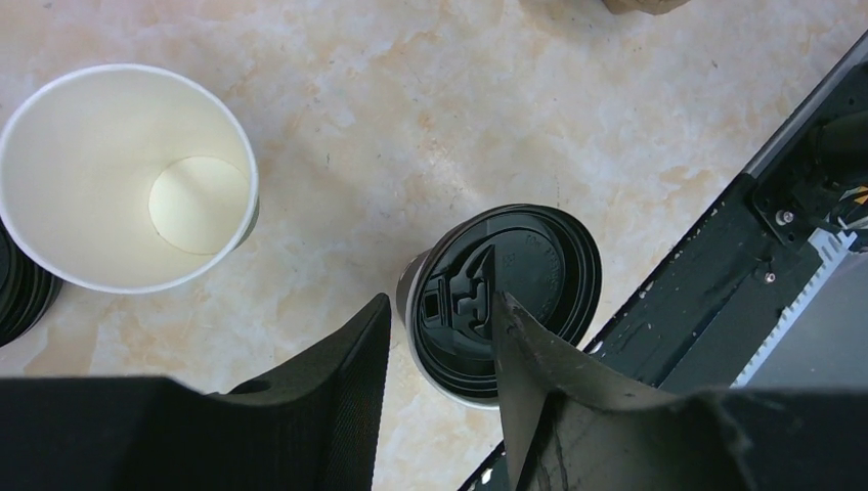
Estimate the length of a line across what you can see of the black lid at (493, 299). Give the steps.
Real span ≈ 9.2 cm
Opposite edges: (417, 352), (589, 235)
Span in the image = √((589 - 417)² + (352 - 235)²) = 208 px
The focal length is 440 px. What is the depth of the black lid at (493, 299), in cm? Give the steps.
Depth = focal length × real span / span in the image = 440 × 9.2 / 208 = 19.5 cm
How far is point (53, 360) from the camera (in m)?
0.25
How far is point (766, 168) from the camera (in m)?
0.39
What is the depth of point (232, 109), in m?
0.28
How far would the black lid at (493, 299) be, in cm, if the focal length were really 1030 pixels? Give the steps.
Depth = focal length × real span / span in the image = 1030 × 9.2 / 208 = 45.6 cm
